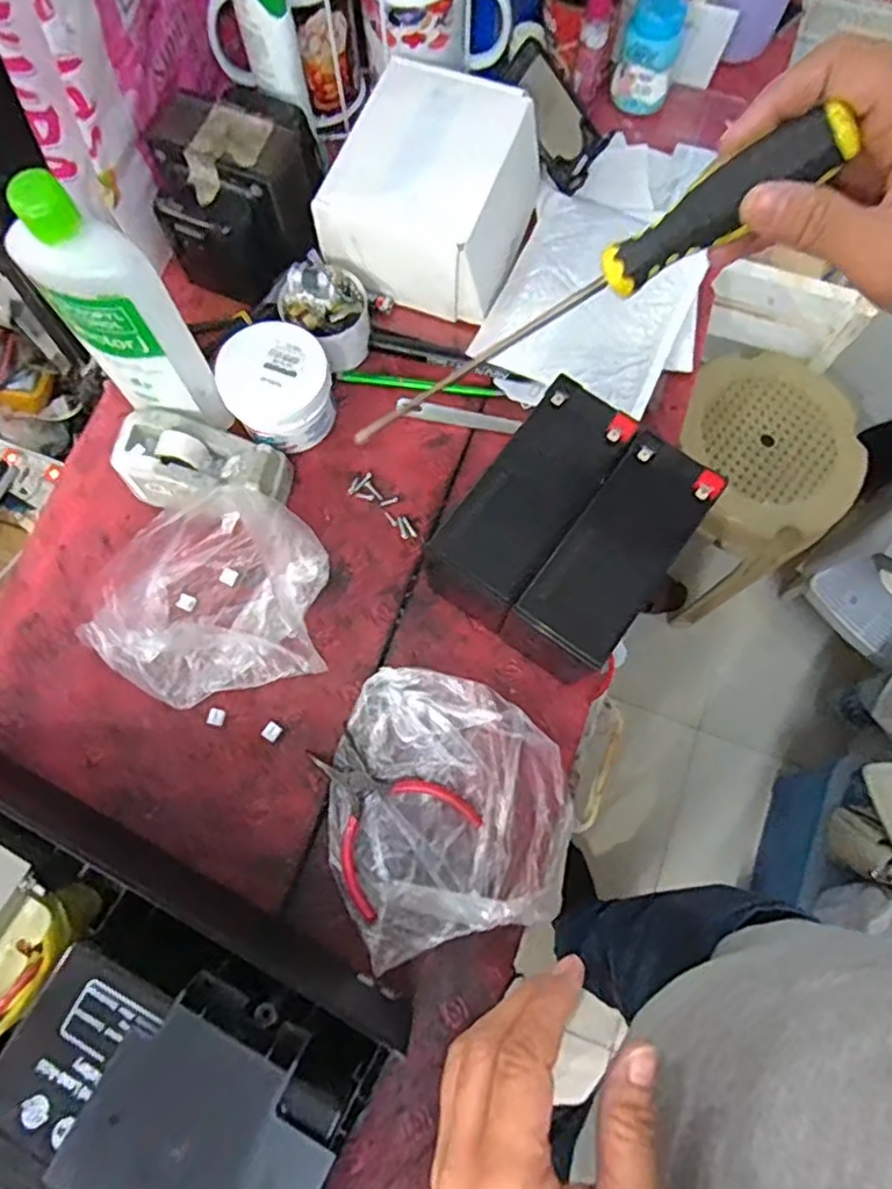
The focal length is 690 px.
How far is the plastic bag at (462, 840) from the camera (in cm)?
46.1
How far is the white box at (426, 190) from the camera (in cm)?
54.4
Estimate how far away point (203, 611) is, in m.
0.451
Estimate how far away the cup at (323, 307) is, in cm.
52.7
